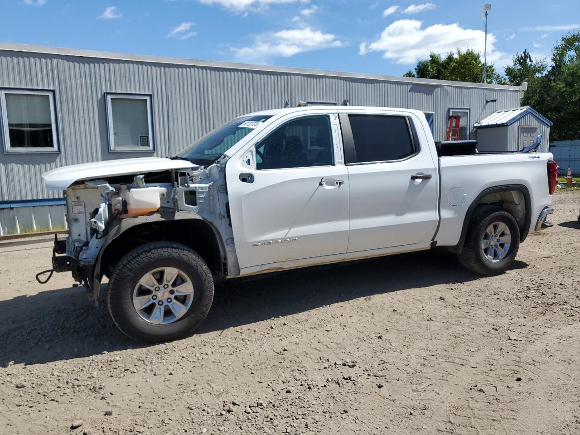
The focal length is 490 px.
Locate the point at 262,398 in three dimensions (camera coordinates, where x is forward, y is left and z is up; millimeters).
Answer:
(3258, 183, -1207)

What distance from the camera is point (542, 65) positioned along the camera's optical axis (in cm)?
4803

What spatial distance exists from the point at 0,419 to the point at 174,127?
29.9 ft

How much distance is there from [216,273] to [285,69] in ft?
30.2

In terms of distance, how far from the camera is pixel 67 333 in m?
4.39

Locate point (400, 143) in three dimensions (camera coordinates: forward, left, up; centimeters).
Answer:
(528, -119, 80)

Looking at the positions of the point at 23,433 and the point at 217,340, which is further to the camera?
the point at 217,340

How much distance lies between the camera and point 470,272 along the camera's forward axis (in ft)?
19.9

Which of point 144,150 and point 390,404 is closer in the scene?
point 390,404

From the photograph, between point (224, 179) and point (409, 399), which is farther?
point (224, 179)

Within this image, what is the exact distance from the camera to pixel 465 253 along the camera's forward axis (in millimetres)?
5711

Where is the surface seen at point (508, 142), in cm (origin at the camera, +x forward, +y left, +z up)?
(1692, -757, 260)

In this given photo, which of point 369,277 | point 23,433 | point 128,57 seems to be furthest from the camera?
point 128,57

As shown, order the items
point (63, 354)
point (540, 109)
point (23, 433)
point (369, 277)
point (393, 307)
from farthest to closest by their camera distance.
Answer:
point (540, 109) > point (369, 277) > point (393, 307) > point (63, 354) > point (23, 433)

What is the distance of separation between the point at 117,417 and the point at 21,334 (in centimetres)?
187

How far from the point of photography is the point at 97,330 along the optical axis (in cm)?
446

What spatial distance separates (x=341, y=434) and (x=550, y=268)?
456 centimetres

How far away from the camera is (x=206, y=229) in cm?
440

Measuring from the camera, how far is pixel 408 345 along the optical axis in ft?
13.2

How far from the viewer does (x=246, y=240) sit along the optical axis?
14.3ft

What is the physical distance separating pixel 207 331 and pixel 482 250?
10.9 ft

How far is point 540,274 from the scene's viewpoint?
19.5 feet

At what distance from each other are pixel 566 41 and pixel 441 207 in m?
48.3
